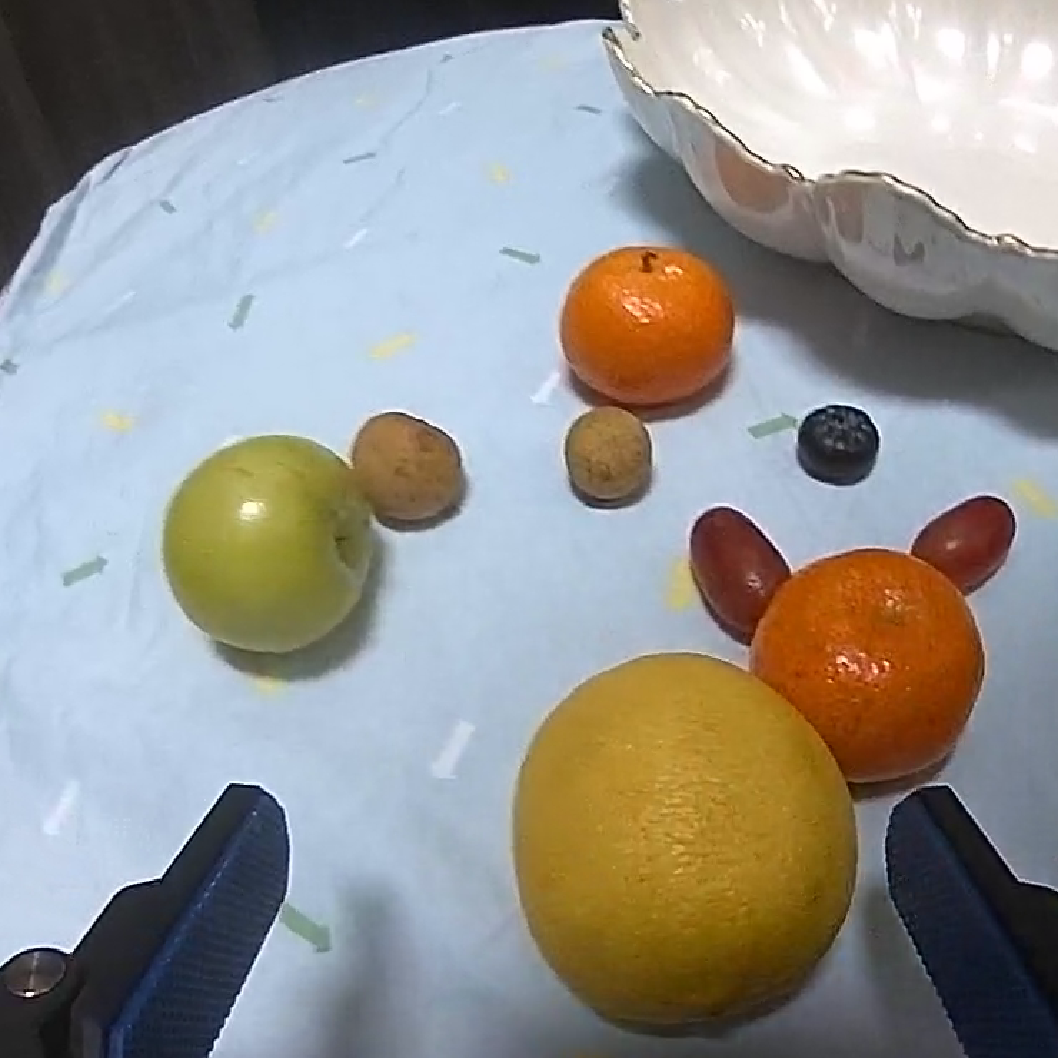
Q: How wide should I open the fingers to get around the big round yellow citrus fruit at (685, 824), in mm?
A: 50 mm.
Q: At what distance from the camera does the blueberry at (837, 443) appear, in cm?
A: 20.9 cm.
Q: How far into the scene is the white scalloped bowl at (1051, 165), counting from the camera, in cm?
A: 29.9 cm.
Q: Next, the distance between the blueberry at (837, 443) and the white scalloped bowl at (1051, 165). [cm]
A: 20.7 cm.
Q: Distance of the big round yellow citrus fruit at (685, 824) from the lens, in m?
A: 0.112 m.
